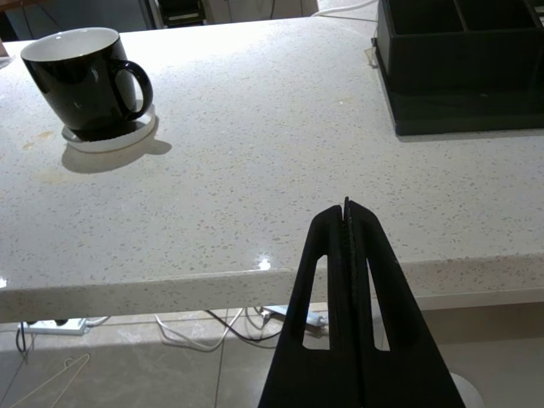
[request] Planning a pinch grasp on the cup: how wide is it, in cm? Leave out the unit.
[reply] 8.6
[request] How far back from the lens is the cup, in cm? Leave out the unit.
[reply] 38.0
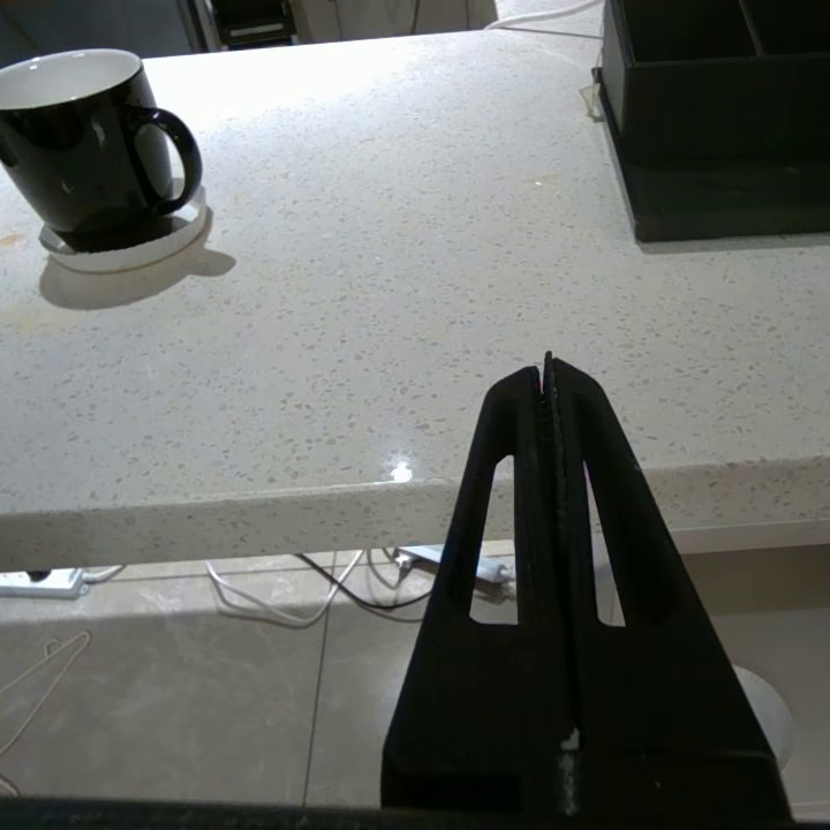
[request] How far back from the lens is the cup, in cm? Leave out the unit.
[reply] 38.1
